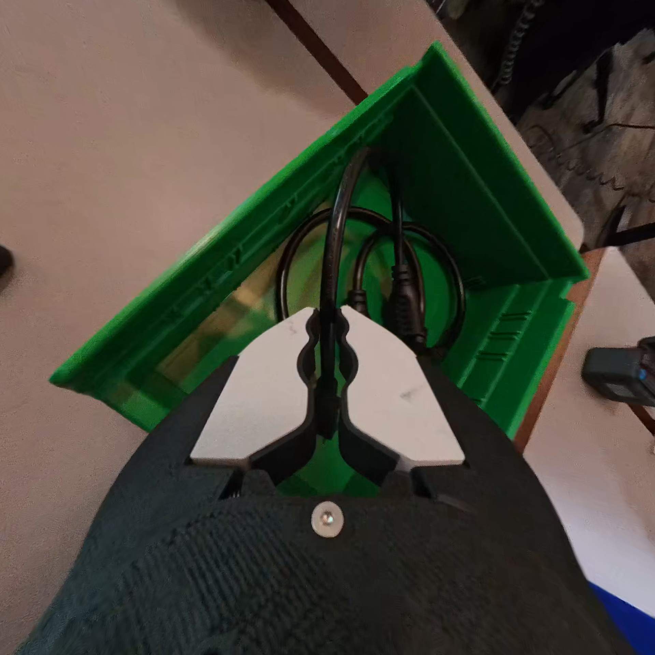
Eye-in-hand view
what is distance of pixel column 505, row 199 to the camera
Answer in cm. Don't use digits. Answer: Twenty-two centimetres.
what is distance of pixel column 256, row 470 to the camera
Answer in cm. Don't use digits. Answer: Six centimetres.
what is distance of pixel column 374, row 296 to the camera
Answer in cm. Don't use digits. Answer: Twenty-seven centimetres.
